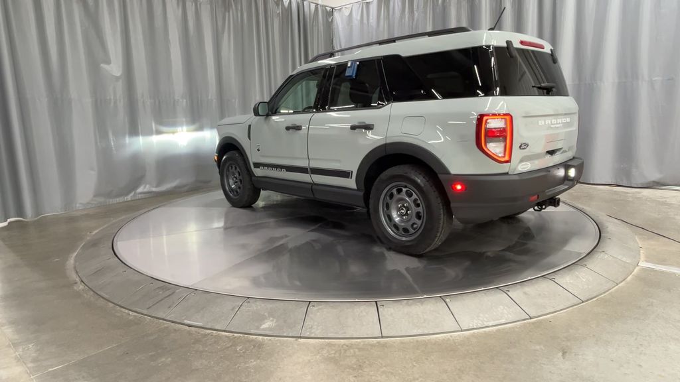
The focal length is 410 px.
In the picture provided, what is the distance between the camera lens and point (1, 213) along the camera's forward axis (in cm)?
519

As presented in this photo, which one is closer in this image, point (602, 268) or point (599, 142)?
point (602, 268)

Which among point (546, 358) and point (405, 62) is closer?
point (546, 358)

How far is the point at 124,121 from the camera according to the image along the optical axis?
20.9ft

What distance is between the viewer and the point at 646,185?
238 inches

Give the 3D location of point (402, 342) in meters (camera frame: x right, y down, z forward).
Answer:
(0.36, 0.88, 2.36)

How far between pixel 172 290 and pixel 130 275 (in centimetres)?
56

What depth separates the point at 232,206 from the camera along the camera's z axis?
217 inches

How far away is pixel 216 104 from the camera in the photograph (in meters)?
7.47

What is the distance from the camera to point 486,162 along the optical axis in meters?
2.90

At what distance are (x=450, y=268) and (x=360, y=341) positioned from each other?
116 cm

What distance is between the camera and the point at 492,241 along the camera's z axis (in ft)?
12.4

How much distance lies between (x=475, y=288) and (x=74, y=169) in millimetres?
5733

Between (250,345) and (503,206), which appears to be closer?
(250,345)

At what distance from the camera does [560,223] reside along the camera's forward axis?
4.25 meters

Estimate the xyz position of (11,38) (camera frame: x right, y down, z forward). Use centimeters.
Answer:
(-413, -191, 512)

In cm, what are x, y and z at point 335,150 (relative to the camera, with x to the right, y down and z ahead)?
(-4, -38, 388)

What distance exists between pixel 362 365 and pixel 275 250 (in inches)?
70.1

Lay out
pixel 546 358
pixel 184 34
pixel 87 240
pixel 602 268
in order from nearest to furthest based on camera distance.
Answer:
pixel 546 358 < pixel 602 268 < pixel 87 240 < pixel 184 34

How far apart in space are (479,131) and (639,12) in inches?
192

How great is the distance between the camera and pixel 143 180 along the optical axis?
6734 millimetres

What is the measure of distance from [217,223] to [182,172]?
295cm

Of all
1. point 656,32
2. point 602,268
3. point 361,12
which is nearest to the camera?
point 602,268
